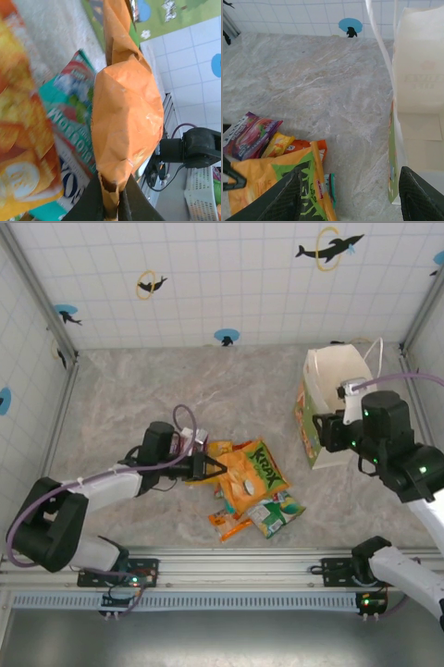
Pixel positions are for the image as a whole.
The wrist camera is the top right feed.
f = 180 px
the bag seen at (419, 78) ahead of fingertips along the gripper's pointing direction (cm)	26.8
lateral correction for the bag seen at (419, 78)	right
